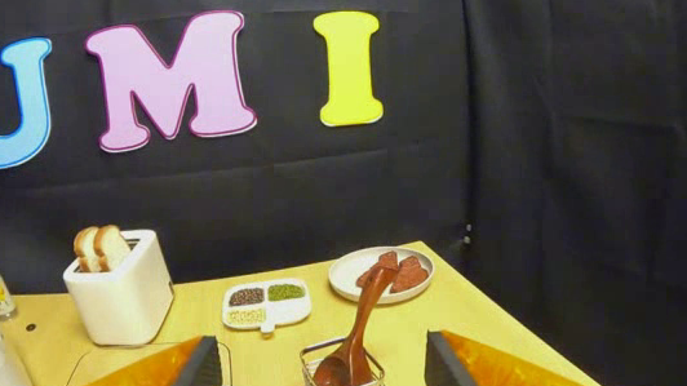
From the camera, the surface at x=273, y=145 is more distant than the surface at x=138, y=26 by 19.3 centimetres.
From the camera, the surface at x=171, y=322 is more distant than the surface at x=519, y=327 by 10.3 centimetres.
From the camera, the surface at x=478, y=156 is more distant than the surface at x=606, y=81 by 37.5 centimetres.
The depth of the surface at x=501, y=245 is 112.2 centimetres.
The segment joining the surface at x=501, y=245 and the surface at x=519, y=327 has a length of 56.7 centimetres.
